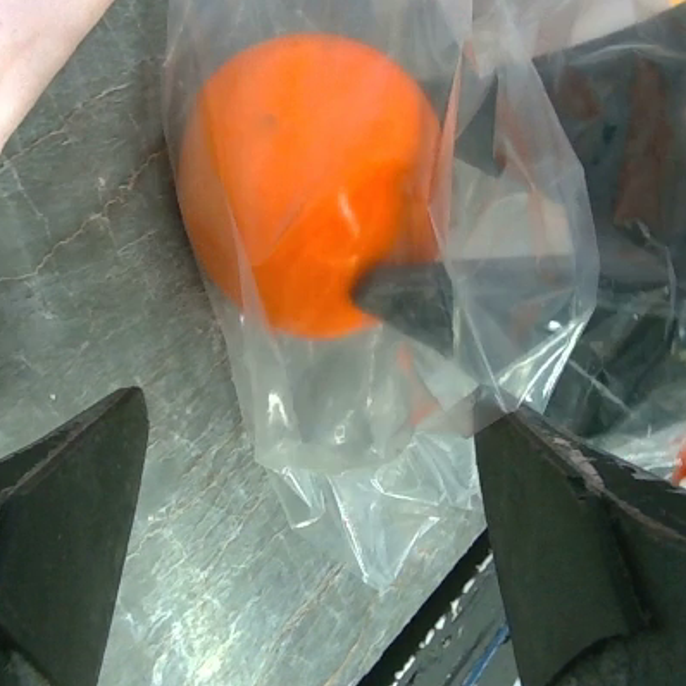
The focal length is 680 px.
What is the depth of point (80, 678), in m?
0.10
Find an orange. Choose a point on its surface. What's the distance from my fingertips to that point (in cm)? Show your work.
Where the fingertips would meet: pixel (306, 399), depth ≈ 14.9 cm
Orange: pixel (309, 150), depth ≈ 16.0 cm
Forward = object depth - fingertip depth = 16.0 - 14.9 = 1.1 cm
Right of the fingertips ≈ 0.1 cm
Down from the fingertips ≈ -5.8 cm
Distance = sqrt(forward^2 + right^2 + down^2) = sqrt(1.1^2 + 0.1^2 + (-5.8)^2) = 5.9 cm
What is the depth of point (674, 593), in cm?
6.5
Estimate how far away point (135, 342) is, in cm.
18.4
